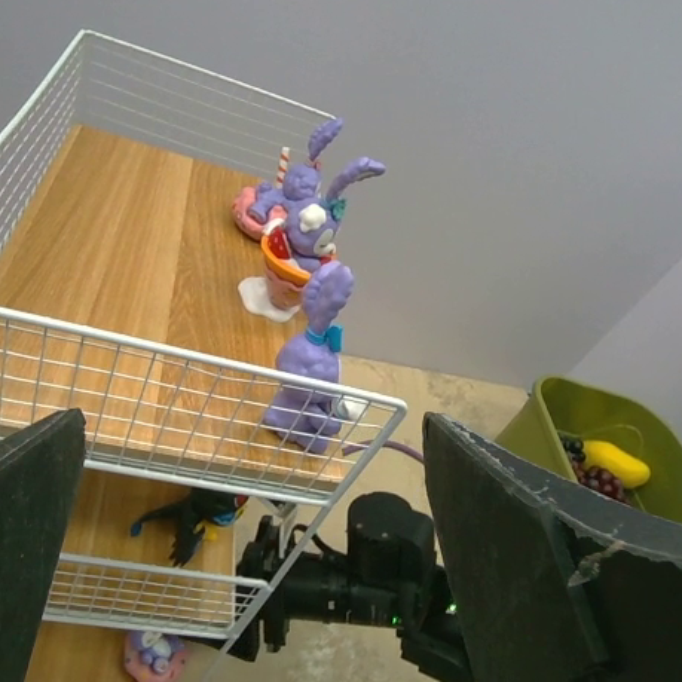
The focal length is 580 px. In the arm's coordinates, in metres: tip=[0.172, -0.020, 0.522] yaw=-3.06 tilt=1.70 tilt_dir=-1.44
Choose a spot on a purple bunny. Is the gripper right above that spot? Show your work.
Purple bunny: pixel (314, 217)
Where the gripper would land: (163, 592)
Offset right in the picture ≈ 0.038 m
Offset up in the picture ≈ 0.170 m
Picture right, in the arm's axes = (cos(yaw), sin(yaw)) = (cos(-3.06), sin(-3.06)) = (-0.997, -0.082)
Picture up, in the arm's axes = (-sin(yaw), cos(yaw)) = (0.082, -0.997)
Move = offset right × picture right + offset up × picture up = 0.038 × (-0.997, -0.082) + 0.170 × (0.082, -0.997) = (-0.024, -0.173) m
New position = tip + move = (0.172, -0.020) + (-0.024, -0.173) = (0.148, -0.193) m
Length of the move = √((-0.024)² + (-0.173)²) = 0.175 m
Lined up (within 0.02 m)? 0.175 ≥ 0.02, so no
